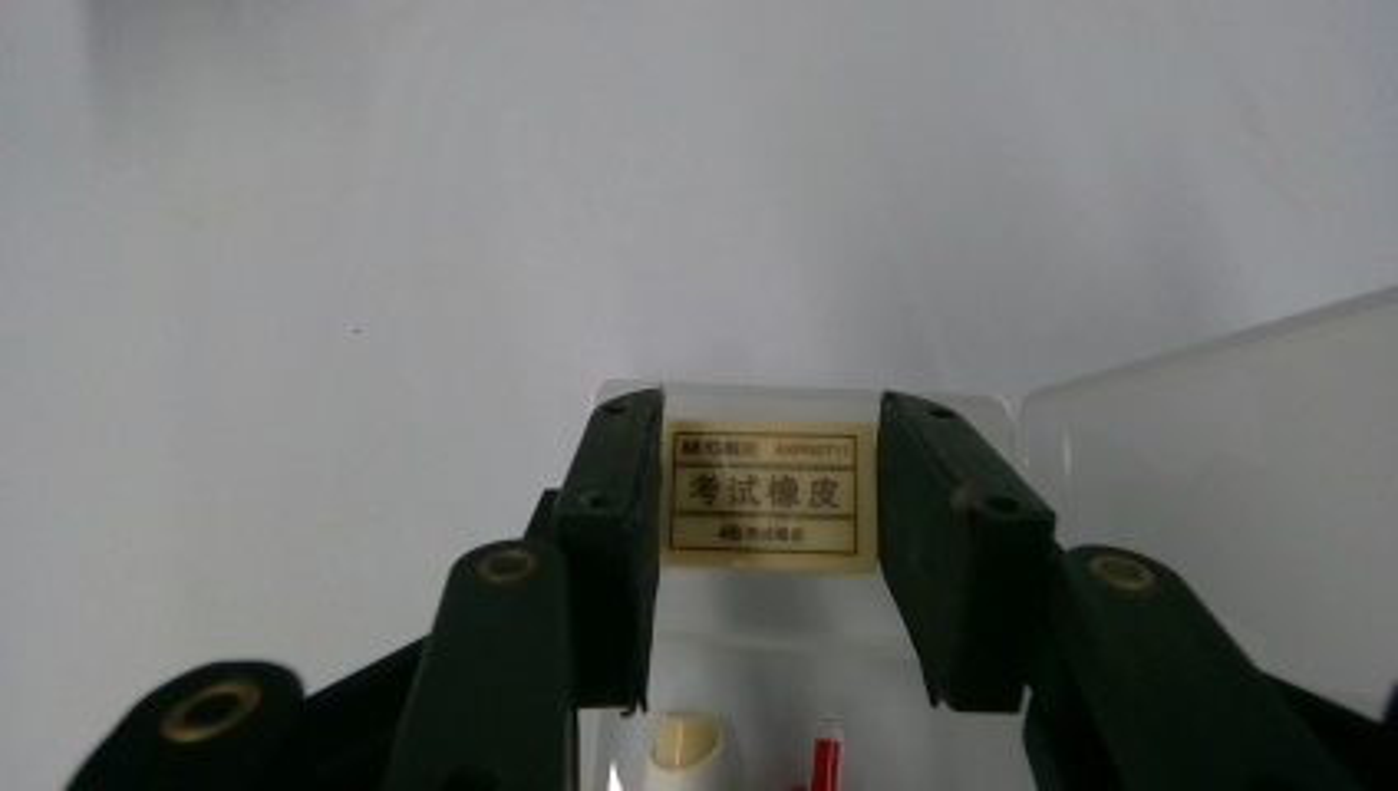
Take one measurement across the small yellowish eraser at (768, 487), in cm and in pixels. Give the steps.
Real size ≈ 1.8 cm
Endpoints: (768, 423), (768, 568)
Apparent size = 568 - 423 = 145 px
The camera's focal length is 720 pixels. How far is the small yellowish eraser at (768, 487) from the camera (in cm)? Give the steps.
Depth = focal length × real size / apparent size = 720 × 1.8 / 145 = 8.9 cm
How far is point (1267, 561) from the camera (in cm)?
12.8
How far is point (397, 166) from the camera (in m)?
0.167
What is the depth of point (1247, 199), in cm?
14.7
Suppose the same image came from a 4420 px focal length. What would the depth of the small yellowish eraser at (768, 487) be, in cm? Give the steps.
Depth = focal length × real size / apparent size = 4420 × 1.8 / 145 = 54.9 cm
